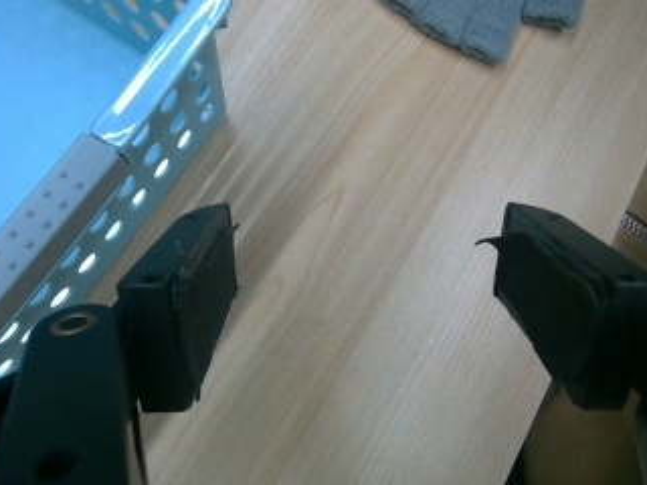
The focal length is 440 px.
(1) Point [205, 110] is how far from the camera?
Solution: approximately 0.184 m
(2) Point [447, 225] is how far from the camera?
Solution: approximately 0.204 m
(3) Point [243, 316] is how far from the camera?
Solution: approximately 0.187 m
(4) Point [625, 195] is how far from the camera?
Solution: approximately 0.215 m
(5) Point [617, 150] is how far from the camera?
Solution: approximately 0.220 m
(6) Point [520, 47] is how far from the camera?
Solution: approximately 0.228 m
